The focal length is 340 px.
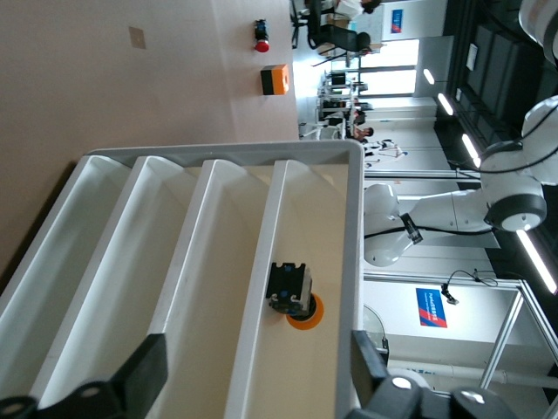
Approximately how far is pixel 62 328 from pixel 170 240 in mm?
134

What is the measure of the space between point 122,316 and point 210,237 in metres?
0.100

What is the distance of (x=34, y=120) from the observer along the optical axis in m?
0.298

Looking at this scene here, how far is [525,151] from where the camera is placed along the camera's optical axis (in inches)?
27.18

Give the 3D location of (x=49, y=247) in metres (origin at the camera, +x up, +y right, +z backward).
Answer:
(-0.030, -0.205, -0.296)

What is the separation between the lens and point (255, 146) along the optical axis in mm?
305

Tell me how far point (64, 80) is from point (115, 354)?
10.29 inches

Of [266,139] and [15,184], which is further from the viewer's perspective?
[266,139]

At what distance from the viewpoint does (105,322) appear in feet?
0.891

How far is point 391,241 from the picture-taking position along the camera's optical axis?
2.910 feet

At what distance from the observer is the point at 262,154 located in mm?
301

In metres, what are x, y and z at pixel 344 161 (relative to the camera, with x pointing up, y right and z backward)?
(0.045, 0.055, -0.293)

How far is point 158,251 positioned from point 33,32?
0.223 m

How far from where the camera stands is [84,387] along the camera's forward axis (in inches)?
4.19

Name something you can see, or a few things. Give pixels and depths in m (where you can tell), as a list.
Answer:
- top drawer (336, 262)
- button (292, 294): 0.263 m

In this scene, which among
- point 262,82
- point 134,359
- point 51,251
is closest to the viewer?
point 134,359

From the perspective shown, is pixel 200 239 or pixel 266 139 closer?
pixel 200 239

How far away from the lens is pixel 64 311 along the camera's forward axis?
28.8cm
